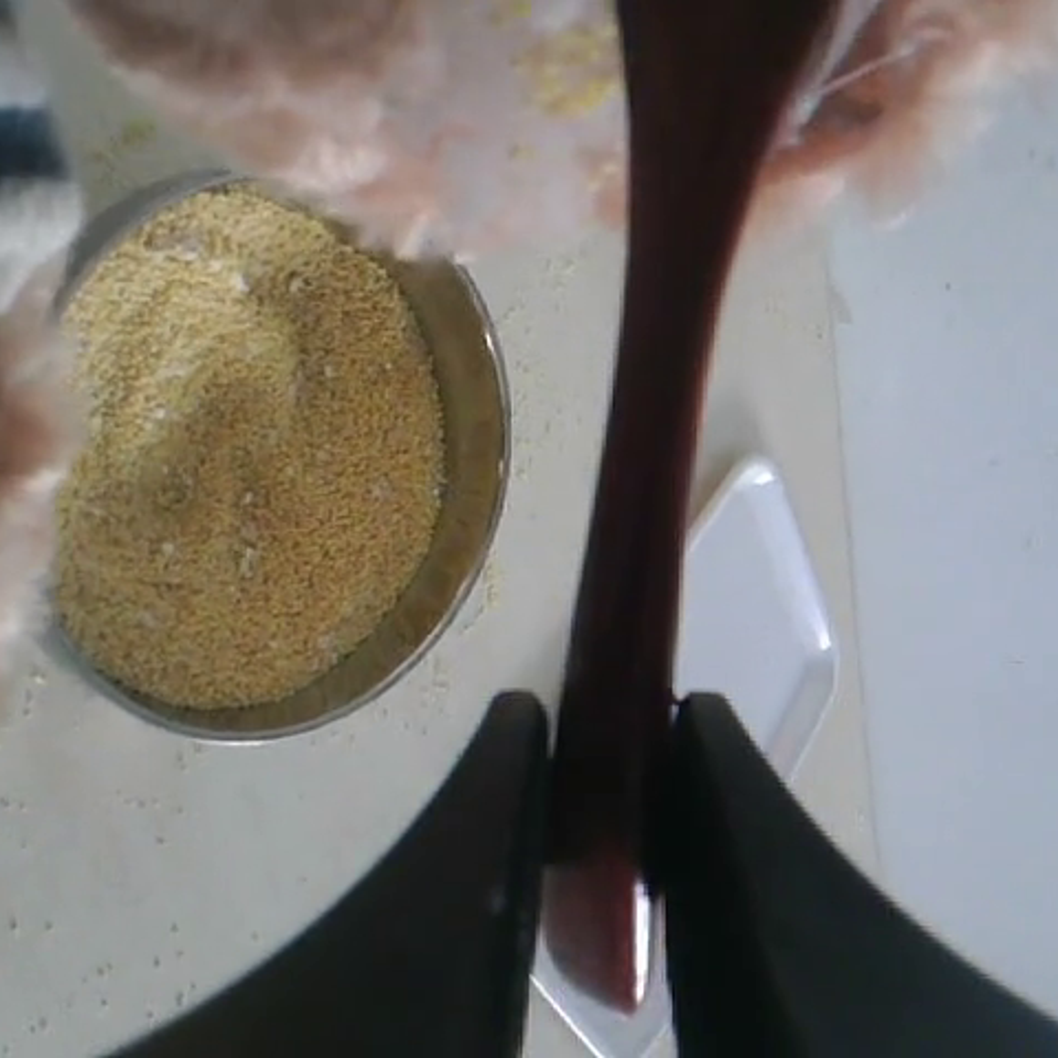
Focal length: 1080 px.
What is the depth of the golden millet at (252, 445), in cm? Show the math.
Real size ≈ 12.5 cm
Opposite edges: (241, 703), (263, 197)
Size in pixels = √((263 − 241)² + (703 − 197)²) = 506 px
Distance = focal length × real size / size in pixels = 1080 × 12.5 / 506 = 26.7 cm
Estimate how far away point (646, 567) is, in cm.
11.2
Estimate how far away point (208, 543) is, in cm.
27.6
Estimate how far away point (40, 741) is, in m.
0.287
